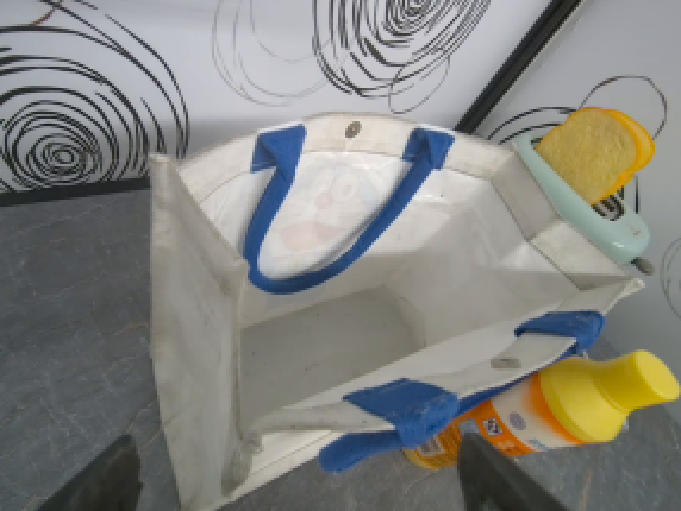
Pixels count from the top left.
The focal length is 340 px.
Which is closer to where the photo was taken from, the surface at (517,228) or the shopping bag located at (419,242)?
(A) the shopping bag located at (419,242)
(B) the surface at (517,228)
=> (B) the surface at (517,228)
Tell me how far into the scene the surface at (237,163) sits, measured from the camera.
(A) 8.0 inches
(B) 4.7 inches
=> (A) 8.0 inches
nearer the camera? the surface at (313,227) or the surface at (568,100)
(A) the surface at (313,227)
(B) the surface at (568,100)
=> (A) the surface at (313,227)
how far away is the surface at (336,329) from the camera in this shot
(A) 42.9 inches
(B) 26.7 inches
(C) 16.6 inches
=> (C) 16.6 inches
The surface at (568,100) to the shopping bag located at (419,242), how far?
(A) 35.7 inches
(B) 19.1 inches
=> (B) 19.1 inches
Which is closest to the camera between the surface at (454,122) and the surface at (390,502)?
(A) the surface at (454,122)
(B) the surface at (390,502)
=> (B) the surface at (390,502)
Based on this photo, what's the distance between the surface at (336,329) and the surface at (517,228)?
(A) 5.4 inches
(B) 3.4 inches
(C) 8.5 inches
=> (C) 8.5 inches
